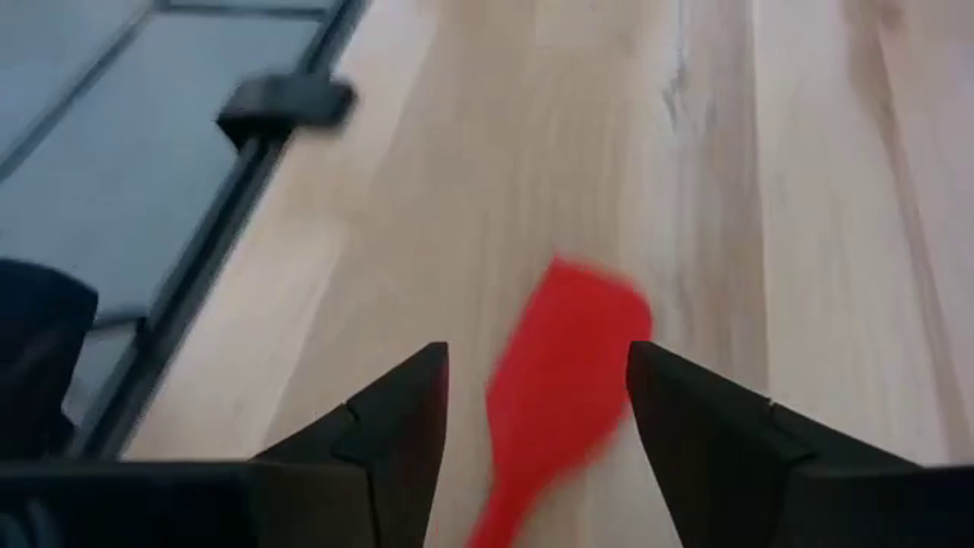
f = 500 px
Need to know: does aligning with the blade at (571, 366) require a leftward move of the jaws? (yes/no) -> No.
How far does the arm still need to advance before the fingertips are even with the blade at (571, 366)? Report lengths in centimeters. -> 2.7 centimeters.
